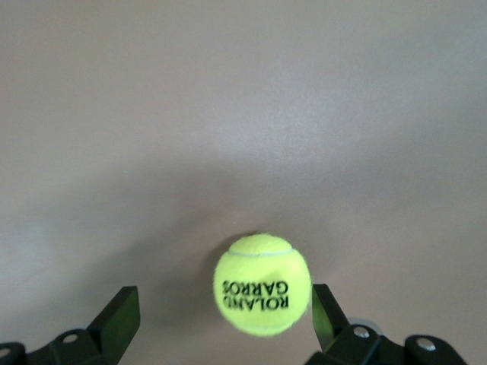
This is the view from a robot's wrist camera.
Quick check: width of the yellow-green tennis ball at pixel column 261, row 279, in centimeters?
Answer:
Approximately 6.6 cm
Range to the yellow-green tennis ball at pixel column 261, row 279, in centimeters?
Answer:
Approximately 19.4 cm
